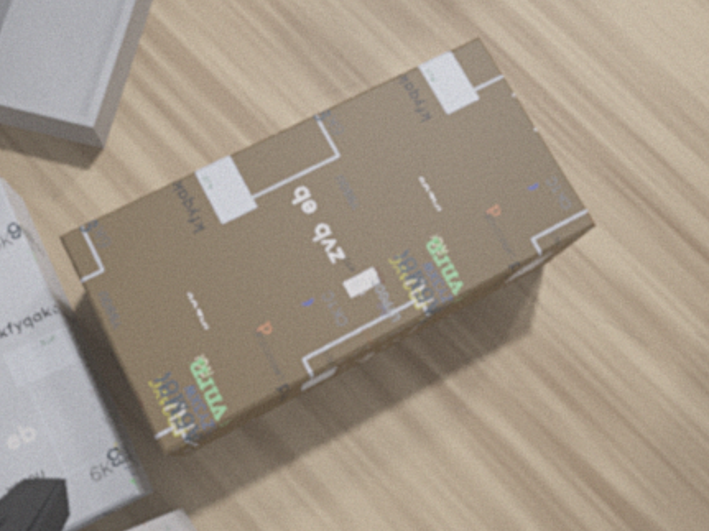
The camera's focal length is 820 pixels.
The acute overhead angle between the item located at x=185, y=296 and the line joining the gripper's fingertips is 28 deg.
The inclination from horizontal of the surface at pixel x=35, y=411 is 0 deg.
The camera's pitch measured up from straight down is 15 deg.
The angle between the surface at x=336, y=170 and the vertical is 90 deg.
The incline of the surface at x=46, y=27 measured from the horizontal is 0 deg.
